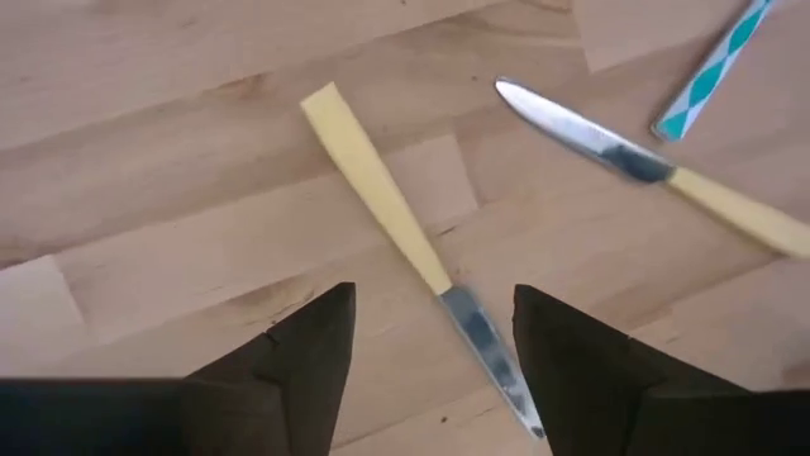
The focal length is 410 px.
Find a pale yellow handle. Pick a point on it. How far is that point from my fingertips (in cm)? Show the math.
Where the fingertips would meet: pixel (440, 300), depth ~ 10.9 cm
Pale yellow handle: pixel (344, 138), depth ~ 18.2 cm
Ahead = object depth - fingertip depth = 18.2 - 10.9 = 7.3 cm
Right of the fingertips ~ -3.5 cm
Down from the fingertips ~ -5.9 cm
Distance = sqrt(ahead**2 + right**2 + down**2) = sqrt(7.3**2 + (-3.5)**2 + (-5.9)**2) = 10.0 cm
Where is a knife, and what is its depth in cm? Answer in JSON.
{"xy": [768, 226], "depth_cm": 23.4}
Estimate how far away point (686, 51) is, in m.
0.219
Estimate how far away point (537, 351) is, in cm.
9.0
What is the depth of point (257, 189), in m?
0.189
